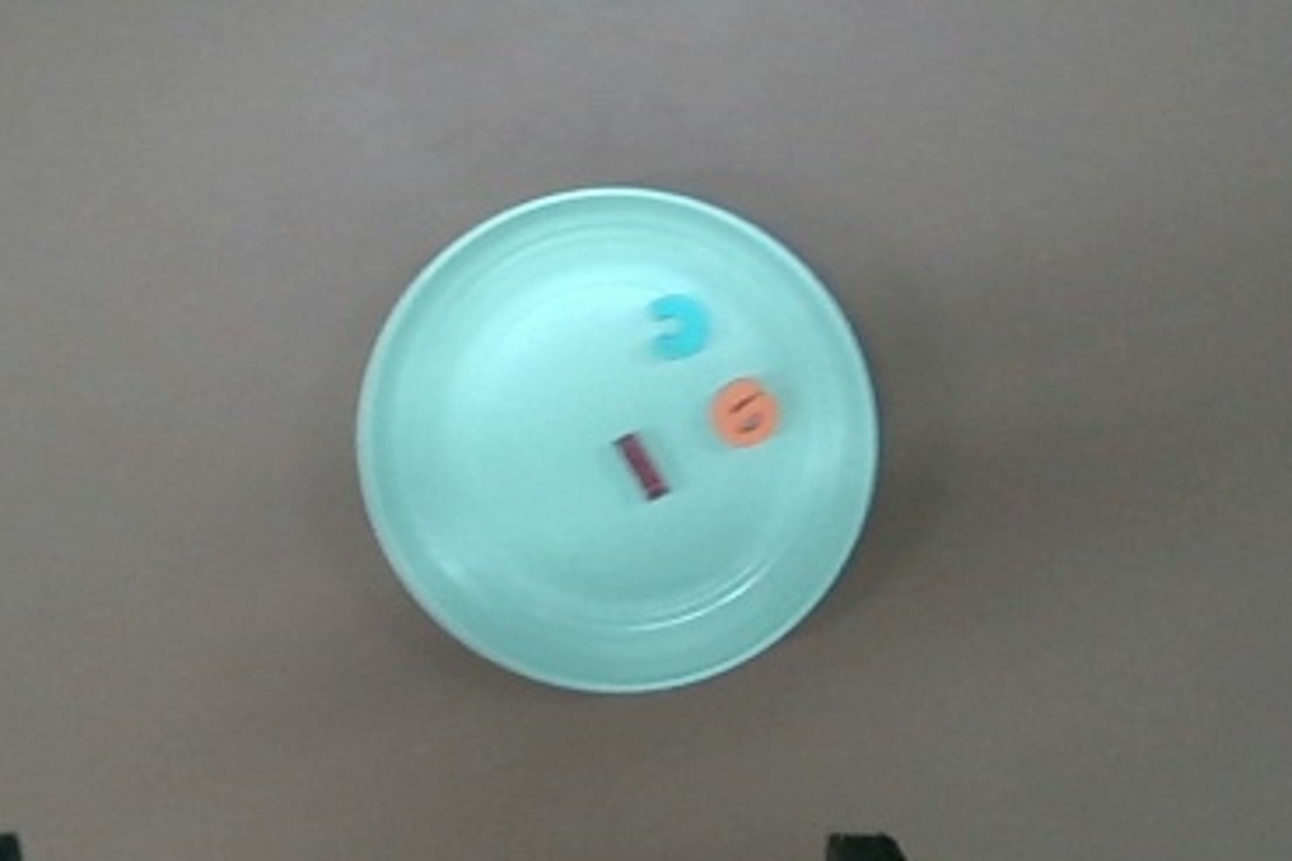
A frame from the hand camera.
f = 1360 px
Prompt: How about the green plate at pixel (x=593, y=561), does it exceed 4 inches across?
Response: Yes

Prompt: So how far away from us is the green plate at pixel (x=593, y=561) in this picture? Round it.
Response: Its depth is about 0.55 metres.

